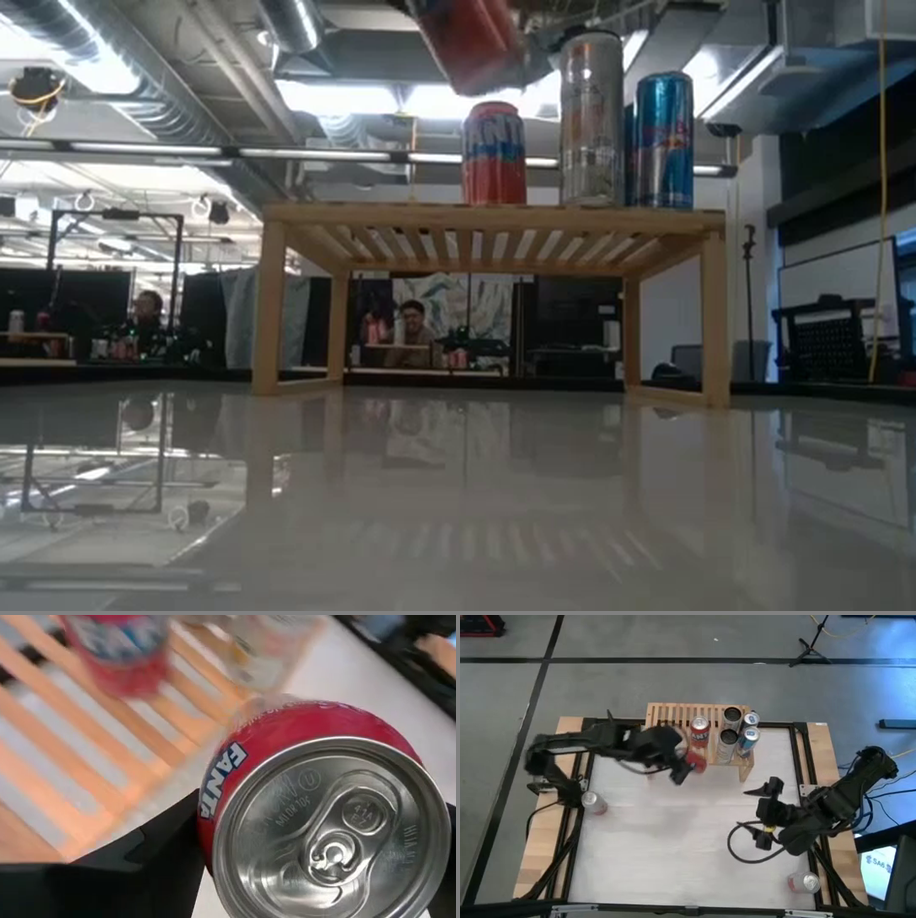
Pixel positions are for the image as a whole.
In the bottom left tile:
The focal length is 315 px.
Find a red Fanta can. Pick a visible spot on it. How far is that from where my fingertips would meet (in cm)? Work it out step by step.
Where the fingertips would meet: at (298, 801), depth ≈ 11.0 cm
Red Fanta can: at (320, 807), depth ≈ 7.4 cm
Forward = object depth - fingertip depth = 7.4 - 11.0 = -3.6 cm
Right of the fingertips ≈ 0.2 cm
Down from the fingertips ≈ -0.5 cm
Straight-line distance = √(forward² + right² + down²) = √((-3.6)² + 0.2² + (-0.5)²) = 3.6 cm
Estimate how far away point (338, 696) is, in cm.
54.1
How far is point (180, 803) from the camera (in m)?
0.090
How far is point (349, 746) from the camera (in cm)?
7.2
